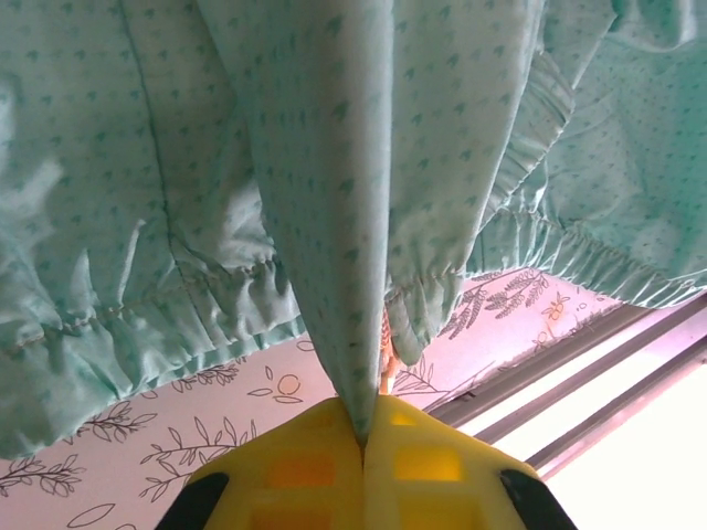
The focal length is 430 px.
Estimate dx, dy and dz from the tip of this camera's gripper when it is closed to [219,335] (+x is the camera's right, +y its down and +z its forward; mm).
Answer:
(-39, -15, 23)

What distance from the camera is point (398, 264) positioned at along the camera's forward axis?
12.2 centimetres

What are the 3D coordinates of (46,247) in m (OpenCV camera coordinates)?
(-0.071, -0.004, 0.097)

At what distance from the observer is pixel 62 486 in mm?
115

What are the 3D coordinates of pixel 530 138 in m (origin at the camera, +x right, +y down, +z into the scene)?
(0.058, -0.042, 0.142)

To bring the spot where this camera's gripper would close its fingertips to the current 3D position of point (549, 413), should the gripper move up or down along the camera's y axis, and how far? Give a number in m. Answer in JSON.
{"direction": "down", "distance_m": 0.039}

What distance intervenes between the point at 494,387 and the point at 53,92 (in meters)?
0.184

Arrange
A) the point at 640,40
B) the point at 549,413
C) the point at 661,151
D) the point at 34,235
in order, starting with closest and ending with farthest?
the point at 34,235
the point at 640,40
the point at 661,151
the point at 549,413

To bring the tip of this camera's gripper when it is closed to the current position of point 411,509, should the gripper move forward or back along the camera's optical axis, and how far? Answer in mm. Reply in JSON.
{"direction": "back", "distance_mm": 36}

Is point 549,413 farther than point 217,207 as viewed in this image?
Yes

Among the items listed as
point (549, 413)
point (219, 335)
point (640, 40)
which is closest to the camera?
point (219, 335)

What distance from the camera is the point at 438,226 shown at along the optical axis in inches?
4.84

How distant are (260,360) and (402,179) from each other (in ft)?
0.235

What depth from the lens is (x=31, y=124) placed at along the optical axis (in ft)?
0.293

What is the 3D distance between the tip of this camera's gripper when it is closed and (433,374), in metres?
0.084

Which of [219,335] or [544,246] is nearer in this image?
[219,335]

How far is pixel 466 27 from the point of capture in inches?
4.32

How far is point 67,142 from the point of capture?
0.307 feet

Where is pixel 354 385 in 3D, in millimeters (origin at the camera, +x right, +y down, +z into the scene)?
(-1, 22, 78)

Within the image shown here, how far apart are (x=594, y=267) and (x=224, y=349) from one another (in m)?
0.158

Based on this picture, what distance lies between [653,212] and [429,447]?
0.580 feet

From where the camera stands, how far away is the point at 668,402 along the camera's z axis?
0.879ft

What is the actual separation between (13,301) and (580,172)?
188mm

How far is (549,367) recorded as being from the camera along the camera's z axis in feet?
0.678

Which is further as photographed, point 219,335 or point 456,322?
point 456,322

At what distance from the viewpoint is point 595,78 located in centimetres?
16.3

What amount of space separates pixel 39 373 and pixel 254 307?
53 millimetres
